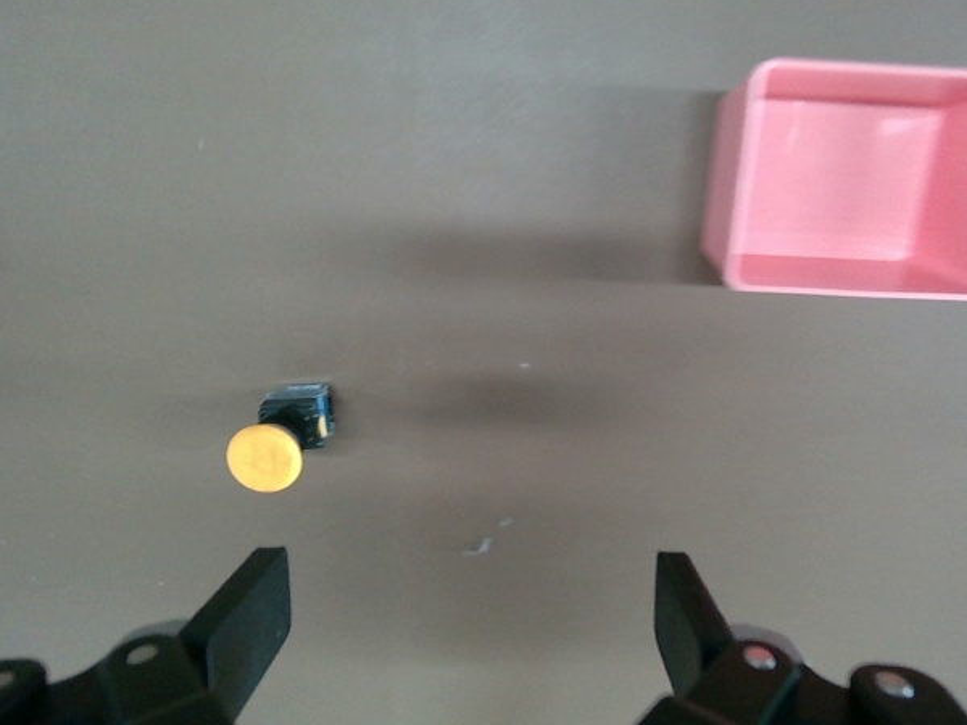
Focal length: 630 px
Would lining up on the yellow button at pixel [266, 456] mean heading right?
No
What's the sideways correction so the jaws line up with the pink box at pixel [871, 178] in millimeters?
222 millimeters to the right
How should the TCP move vertically in its camera image, up or down, to point straight at the pink box at pixel [871, 178]?
Up
Would the gripper still be short of the yellow button at pixel [266, 456] after advancing 80 millimeters in the direction it points?
Yes
